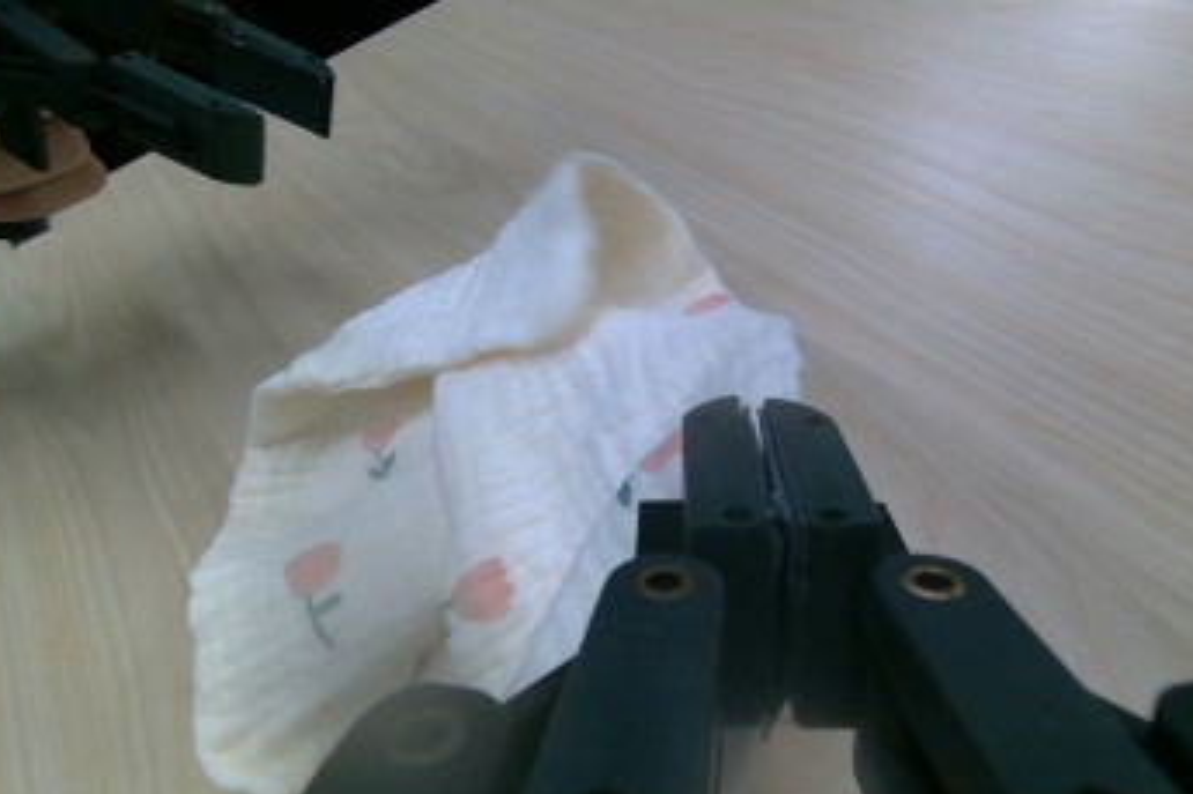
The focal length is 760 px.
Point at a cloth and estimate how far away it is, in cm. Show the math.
Position in the image: (462, 438)
Opposite edges: (196, 682), (726, 290)
Apparent size = √((726 - 196)² + (682 - 290)²) = 659 px
True size ≈ 16.5 cm
Distance from the camera = focal length · true size / apparent size = 760 · 16.5 / 659 = 19.0 cm
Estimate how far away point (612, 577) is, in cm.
7.1
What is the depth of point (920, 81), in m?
0.33
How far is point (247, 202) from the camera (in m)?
0.39
